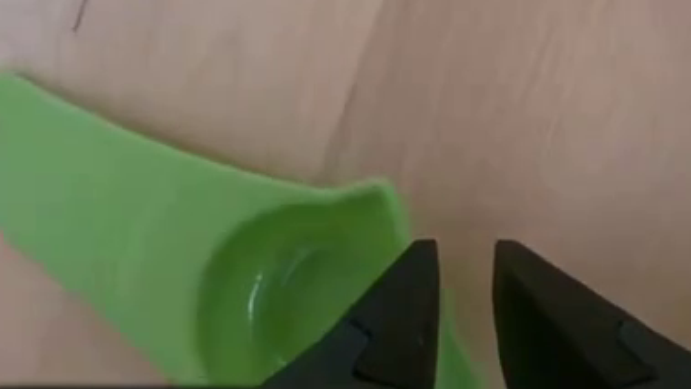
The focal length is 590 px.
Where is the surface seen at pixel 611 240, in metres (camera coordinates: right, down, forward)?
(0.059, 0.010, 0.126)

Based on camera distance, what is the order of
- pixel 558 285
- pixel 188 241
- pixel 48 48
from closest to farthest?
pixel 558 285, pixel 188 241, pixel 48 48

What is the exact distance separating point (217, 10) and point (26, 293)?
79 millimetres

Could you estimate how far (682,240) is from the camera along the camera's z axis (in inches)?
4.89

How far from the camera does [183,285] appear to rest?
123 millimetres

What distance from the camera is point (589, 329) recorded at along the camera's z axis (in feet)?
0.229

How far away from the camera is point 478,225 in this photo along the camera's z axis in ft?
0.429

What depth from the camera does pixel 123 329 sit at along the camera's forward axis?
0.422 ft

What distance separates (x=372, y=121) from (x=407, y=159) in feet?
0.038

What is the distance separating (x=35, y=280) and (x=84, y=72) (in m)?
0.050

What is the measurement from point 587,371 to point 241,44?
4.16 inches

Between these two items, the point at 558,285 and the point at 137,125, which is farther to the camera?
the point at 137,125

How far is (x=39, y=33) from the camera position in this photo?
0.145 metres

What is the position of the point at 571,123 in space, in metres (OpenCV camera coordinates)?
(0.051, -0.016, 0.127)

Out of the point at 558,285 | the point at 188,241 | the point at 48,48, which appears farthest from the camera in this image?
the point at 48,48

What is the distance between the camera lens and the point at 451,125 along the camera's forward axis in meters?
0.131

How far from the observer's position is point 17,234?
0.136 metres

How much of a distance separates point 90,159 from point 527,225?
9.4 cm

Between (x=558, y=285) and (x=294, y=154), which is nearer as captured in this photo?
(x=558, y=285)

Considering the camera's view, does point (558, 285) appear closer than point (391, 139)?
Yes

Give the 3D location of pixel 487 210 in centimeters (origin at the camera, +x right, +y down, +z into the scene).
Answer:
(3.2, 0.4, 13.0)

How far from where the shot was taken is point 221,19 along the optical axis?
0.455 ft

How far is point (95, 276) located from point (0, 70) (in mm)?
57
